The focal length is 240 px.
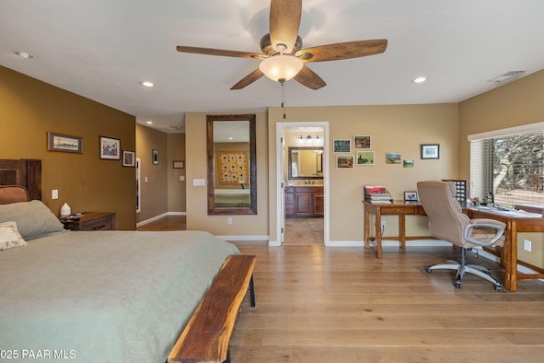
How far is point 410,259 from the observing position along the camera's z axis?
3346 mm

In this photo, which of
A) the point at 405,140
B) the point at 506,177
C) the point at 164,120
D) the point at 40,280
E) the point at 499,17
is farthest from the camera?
the point at 164,120

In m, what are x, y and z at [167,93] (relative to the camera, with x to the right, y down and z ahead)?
(-1.44, -1.22, 3.29)

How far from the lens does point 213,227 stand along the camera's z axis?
4419 mm

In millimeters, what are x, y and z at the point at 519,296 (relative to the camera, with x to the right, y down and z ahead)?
(2470, 1138, 2317)

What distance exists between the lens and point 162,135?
6551 millimetres

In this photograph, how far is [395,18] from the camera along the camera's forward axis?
64.3 inches

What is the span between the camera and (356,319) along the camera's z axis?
2025 millimetres

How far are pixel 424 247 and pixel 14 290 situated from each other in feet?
15.2

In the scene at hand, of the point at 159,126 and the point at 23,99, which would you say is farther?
the point at 159,126

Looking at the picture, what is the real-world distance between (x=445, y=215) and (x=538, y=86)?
1733 mm

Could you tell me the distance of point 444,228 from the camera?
279 cm

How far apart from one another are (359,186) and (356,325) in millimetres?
2425

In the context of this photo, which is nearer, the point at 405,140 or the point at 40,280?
the point at 40,280

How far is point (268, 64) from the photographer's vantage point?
5.35 ft

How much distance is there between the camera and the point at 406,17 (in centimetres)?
162

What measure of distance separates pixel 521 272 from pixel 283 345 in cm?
315

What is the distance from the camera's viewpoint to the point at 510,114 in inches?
112

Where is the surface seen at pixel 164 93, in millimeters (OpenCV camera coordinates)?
(-1484, -1222, 3288)

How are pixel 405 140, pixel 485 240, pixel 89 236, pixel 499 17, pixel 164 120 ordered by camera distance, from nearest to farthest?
pixel 499 17
pixel 89 236
pixel 485 240
pixel 405 140
pixel 164 120

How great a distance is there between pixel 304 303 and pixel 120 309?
1.66m

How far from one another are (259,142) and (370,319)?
10.3ft

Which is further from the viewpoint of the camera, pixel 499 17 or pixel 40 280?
pixel 499 17
